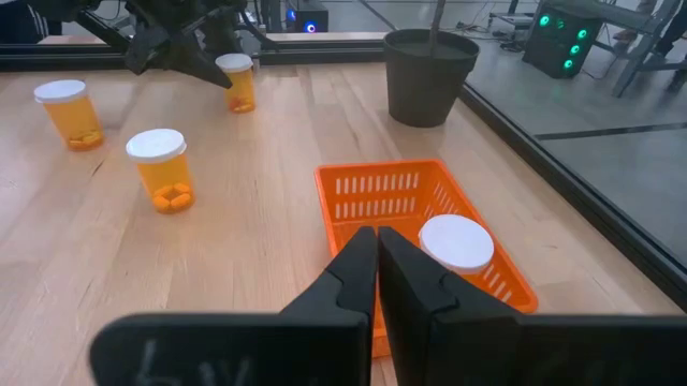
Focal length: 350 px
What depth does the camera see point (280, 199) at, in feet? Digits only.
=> 1.1
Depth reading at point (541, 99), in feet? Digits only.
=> 8.7
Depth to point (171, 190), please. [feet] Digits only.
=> 1.0
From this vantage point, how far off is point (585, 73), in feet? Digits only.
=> 10.2
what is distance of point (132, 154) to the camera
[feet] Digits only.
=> 0.9
